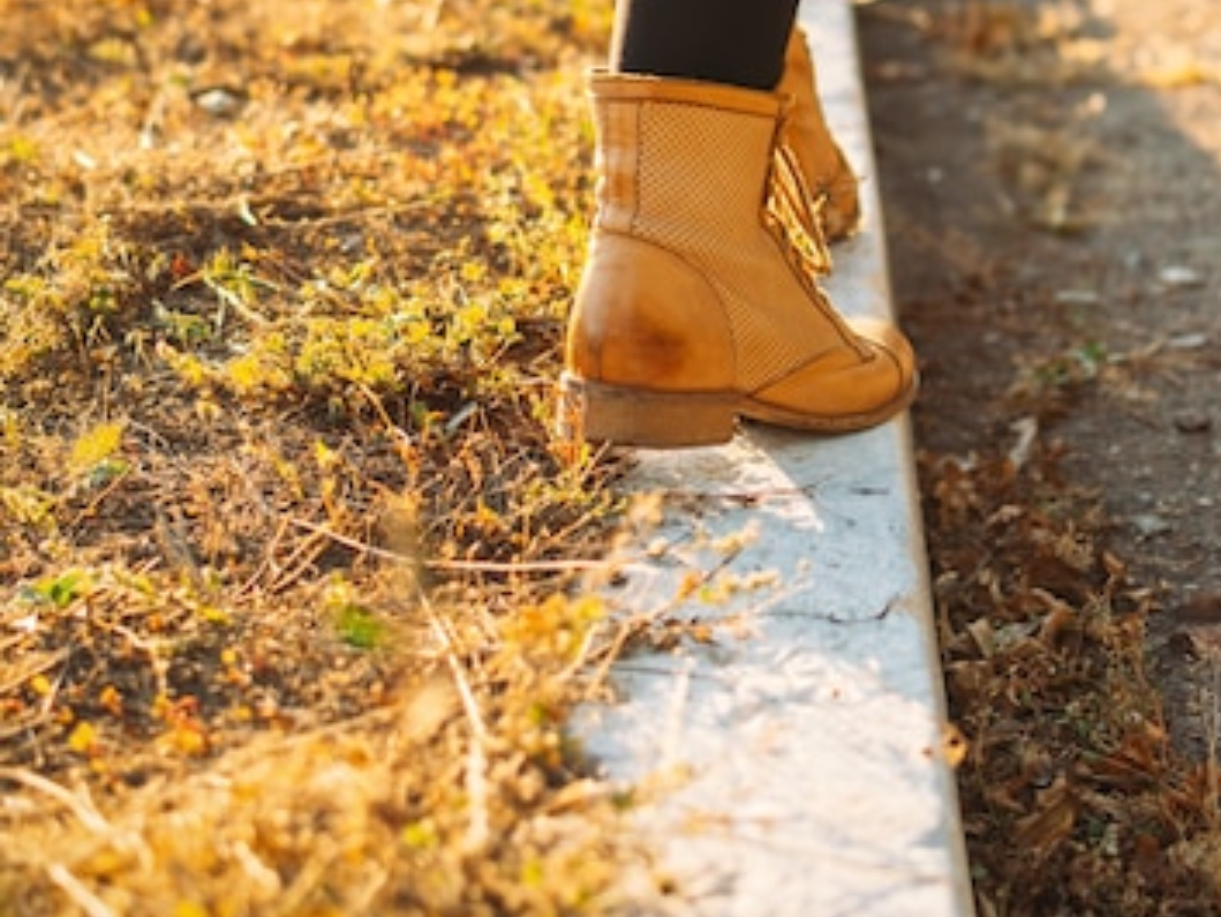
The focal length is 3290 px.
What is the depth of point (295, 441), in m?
1.41
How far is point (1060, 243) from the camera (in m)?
1.88
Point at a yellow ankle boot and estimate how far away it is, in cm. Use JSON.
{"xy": [710, 282], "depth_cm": 137.1}
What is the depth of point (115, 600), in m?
1.28
